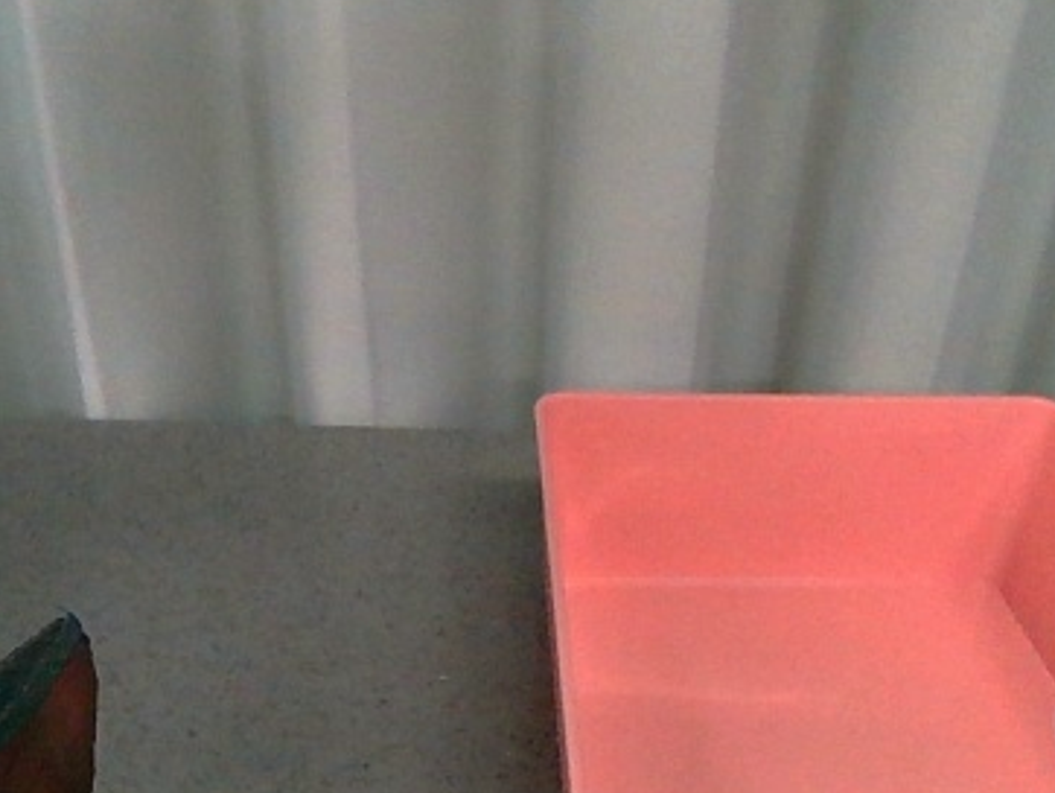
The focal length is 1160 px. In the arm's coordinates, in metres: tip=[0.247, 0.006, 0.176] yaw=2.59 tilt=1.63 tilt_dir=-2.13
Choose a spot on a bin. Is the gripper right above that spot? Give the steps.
Bin: pixel (840, 762)
Where the gripper would land: below the image
Gap right in the image ≈ 0.142 m
Gap up in the image ≈ 0.279 m
Image right, in the arm's axes = (cos(yaw), sin(yaw)) = (cos(2.59), sin(2.59)) = (-0.852, 0.524)
Image up, in the arm's axes = (-sin(yaw), cos(yaw)) = (-0.524, -0.852)
Move = gap right × image right + gap up × image up = 0.142 × (-0.852, 0.524) + 0.279 × (-0.524, -0.852) = (-0.267, -0.163) m
New position = tip + move = (0.247, 0.006) + (-0.267, -0.163) = (-0.020, -0.157) m
Length of the move = √((-0.267)² + (-0.163)²) = 0.313 m
Lined up (within 0.02 m)? 0.313 ≥ 0.02, so no
